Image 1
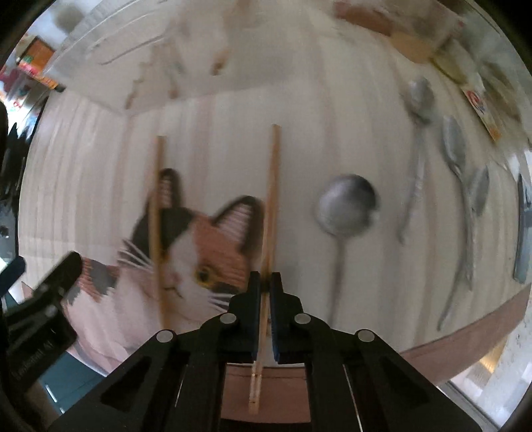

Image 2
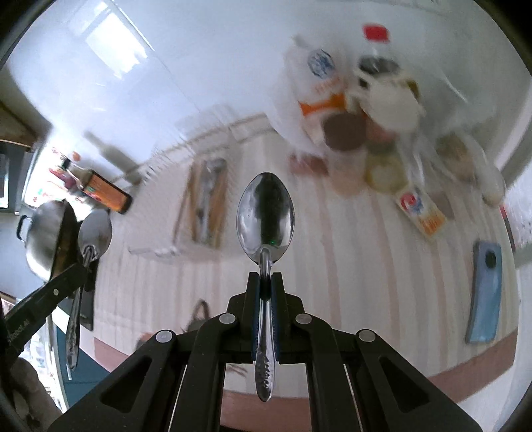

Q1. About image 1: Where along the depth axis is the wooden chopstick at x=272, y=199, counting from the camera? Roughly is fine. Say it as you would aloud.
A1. one hundred thirty-three millimetres

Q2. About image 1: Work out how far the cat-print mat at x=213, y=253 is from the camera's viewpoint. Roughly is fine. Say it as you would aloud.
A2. one hundred thirty-five millimetres

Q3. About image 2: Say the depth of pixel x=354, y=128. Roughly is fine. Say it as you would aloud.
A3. one hundred ninety-seven millimetres

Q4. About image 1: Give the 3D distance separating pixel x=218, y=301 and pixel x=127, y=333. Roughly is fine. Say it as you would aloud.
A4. one hundred five millimetres

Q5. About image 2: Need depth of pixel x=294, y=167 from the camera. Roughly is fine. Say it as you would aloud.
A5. three hundred thirty-five millimetres

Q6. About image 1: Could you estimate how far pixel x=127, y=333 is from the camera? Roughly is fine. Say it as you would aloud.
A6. one hundred thirty-eight millimetres

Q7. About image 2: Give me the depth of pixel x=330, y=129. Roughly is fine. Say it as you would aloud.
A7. two hundred thirteen millimetres

